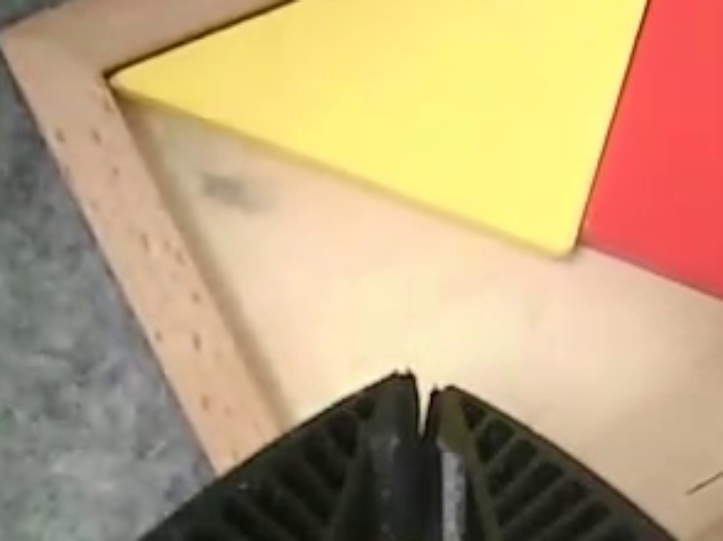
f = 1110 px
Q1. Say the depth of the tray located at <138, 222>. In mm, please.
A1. about 156 millimetres

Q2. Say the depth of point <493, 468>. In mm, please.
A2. about 115 millimetres

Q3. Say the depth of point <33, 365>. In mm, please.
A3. about 158 millimetres

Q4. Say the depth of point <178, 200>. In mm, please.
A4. about 159 millimetres

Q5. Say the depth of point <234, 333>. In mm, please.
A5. about 160 millimetres

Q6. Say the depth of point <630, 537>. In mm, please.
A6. about 102 millimetres

